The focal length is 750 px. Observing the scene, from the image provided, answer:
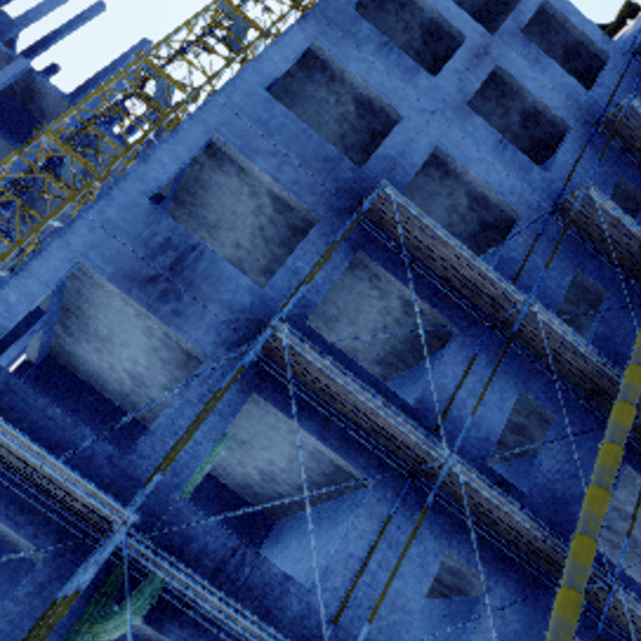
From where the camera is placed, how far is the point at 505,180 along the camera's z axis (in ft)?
62.4

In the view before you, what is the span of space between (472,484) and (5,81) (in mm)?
36860

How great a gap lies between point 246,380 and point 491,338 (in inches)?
229

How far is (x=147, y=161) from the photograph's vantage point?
51.4 feet

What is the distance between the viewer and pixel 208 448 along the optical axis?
14.3 meters

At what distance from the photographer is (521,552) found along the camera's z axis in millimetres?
15798

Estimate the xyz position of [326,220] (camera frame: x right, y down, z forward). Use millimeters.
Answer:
(199, -2275, 16700)

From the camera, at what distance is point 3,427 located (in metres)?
10.7

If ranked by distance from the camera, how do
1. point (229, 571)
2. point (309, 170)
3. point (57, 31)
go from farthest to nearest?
point (57, 31)
point (309, 170)
point (229, 571)

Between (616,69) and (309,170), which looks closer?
(309,170)

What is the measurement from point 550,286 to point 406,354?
4.20 meters

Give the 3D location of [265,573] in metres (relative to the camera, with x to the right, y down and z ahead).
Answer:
(-0.82, 4.25, 14.00)

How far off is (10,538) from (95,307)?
5.64m

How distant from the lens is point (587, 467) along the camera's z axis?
17.0 m

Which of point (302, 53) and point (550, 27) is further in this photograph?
point (550, 27)

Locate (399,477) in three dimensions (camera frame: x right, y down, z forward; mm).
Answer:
(1659, 3015, 15398)

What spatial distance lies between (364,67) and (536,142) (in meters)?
6.90

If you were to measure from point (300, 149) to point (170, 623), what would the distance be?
9.61m

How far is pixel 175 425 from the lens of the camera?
46.8ft

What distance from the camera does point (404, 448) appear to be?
1480 centimetres

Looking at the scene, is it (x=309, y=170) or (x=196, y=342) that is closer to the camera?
(x=196, y=342)

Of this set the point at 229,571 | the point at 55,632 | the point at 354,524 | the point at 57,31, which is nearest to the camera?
the point at 55,632

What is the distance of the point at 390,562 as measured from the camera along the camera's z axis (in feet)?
48.6
